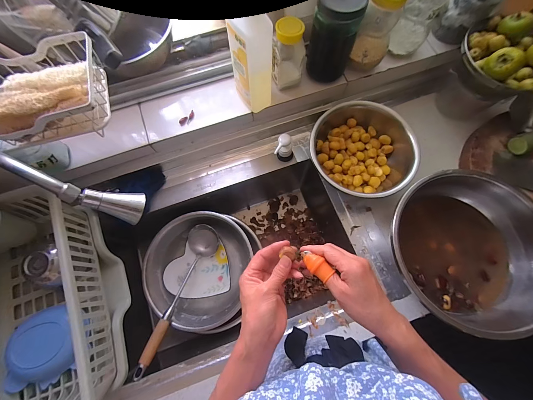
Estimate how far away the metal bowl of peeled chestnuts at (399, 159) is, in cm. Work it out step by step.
Edge pixels: (309, 148), (419, 148)
Physical size ≈ 27.2 cm
Apparent size = 419 - 309 = 110 px
Focal length ≈ 240 px
Depth = focal length * physical size / apparent size = 240 * 27.2 / 110 = 59.3 cm
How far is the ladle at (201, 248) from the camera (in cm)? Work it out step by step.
Edge pixels: (201, 224), (140, 379)
Physical size ≈ 41.5 cm
Apparent size = sqrt((201 - 140)^2 + (379 - 224)^2) = 167 px
Depth = focal length * physical size / apparent size = 240 * 41.5 / 167 = 59.6 cm
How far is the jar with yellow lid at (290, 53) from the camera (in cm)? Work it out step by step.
Edge pixels: (289, 16), (288, 88)
Physical size ≈ 15.8 cm
Apparent size = sqrt((289 - 288)^2 + (88 - 16)^2) = 72 px
Depth = focal length * physical size / apparent size = 240 * 15.8 / 72 = 52.7 cm
